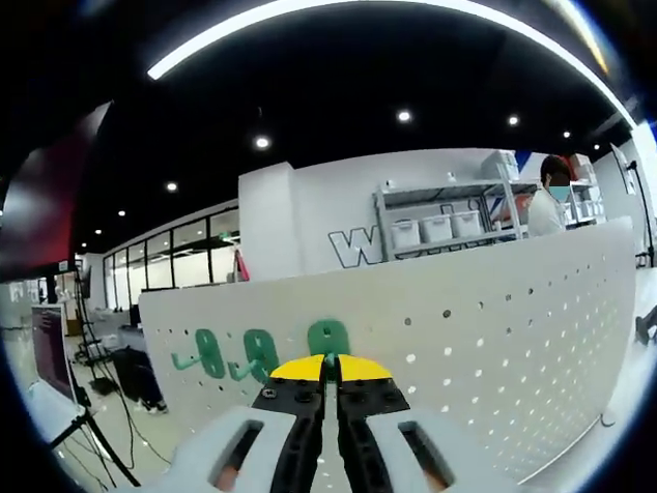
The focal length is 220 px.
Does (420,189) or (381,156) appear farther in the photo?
(381,156)

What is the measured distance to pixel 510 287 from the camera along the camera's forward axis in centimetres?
11.3

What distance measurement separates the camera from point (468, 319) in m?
0.117

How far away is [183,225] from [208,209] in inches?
26.34

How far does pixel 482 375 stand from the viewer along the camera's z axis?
4.29 inches

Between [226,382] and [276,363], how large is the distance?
58 mm

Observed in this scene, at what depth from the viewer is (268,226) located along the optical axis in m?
2.501

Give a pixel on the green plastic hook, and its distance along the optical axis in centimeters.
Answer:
[327, 339], 13.2 centimeters

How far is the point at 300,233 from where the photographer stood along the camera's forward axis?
103.76 inches

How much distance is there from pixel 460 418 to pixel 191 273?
4.246 m

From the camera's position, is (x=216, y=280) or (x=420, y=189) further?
(x=216, y=280)

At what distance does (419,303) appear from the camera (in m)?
0.125

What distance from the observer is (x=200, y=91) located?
1.579 metres

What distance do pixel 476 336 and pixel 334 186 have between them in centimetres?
274.1

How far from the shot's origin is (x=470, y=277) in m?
0.120

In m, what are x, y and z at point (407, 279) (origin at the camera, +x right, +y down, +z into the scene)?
(0.049, 0.020, 0.128)

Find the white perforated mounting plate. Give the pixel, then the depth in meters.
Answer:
(493, 329), 0.112 meters

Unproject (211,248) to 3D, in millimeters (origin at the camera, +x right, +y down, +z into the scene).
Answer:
(-2014, 13, 3413)
